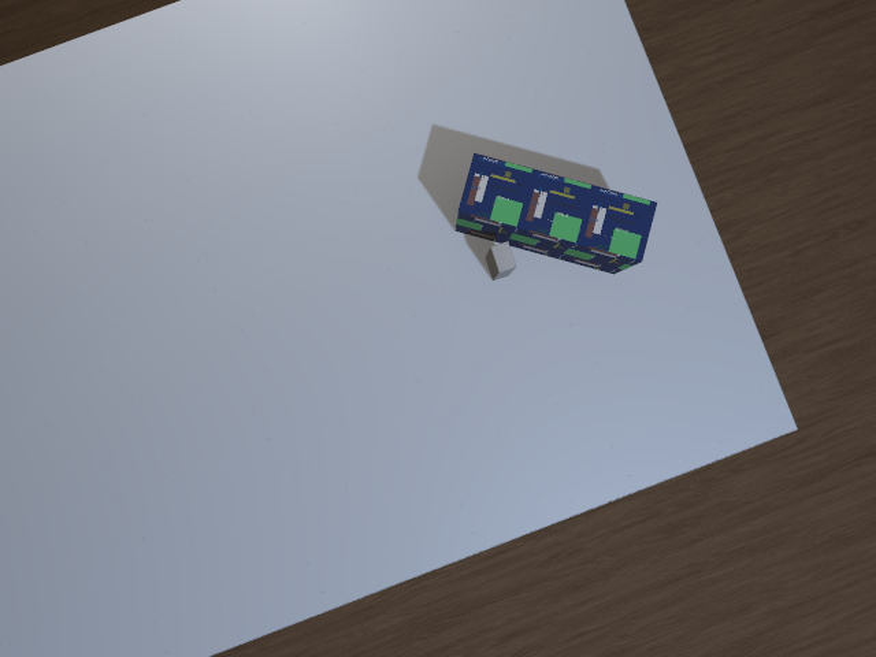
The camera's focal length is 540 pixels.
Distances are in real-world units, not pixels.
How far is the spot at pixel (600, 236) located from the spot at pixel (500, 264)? 4 inches
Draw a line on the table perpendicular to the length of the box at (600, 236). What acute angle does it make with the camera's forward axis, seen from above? 15 degrees
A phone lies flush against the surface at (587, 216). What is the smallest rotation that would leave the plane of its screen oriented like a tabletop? 0 degrees
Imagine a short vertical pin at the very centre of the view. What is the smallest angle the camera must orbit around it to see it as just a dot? 2 degrees
